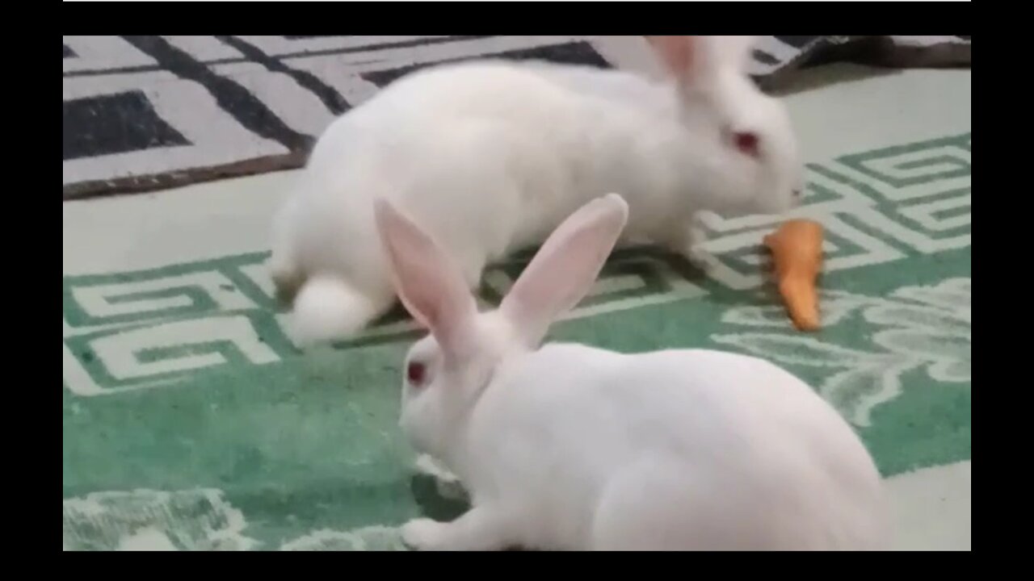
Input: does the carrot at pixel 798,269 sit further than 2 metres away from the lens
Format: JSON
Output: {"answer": false}
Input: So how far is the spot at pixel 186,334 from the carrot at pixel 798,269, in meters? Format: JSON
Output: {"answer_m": 0.44}
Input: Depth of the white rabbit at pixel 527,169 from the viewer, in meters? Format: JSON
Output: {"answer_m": 1.57}
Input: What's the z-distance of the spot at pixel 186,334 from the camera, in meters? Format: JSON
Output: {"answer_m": 1.49}
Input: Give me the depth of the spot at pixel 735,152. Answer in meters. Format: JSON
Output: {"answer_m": 1.61}
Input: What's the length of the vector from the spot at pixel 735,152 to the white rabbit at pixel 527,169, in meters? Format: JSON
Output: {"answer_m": 0.16}
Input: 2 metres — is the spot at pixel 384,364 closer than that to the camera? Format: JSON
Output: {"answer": true}
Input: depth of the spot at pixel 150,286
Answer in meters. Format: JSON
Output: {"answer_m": 1.56}
